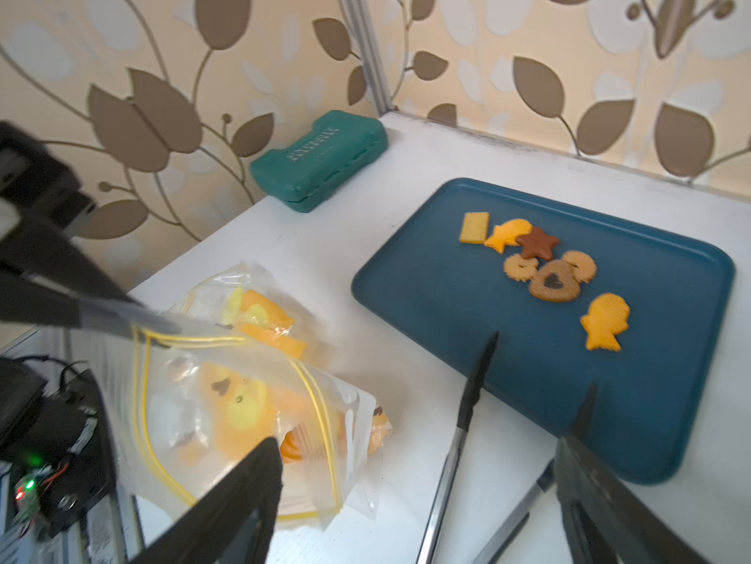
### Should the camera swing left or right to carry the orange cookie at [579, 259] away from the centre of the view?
left

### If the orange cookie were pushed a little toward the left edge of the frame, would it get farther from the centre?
no

